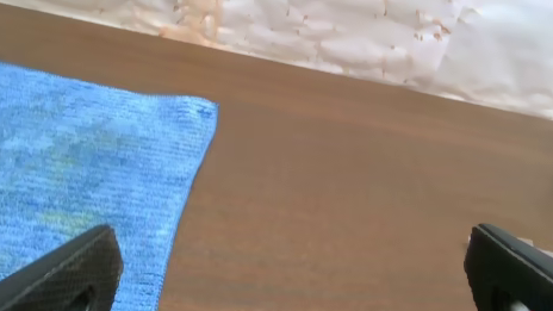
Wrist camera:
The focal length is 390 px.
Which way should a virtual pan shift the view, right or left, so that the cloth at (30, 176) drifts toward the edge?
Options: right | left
right
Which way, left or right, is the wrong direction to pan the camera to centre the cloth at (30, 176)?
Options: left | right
right
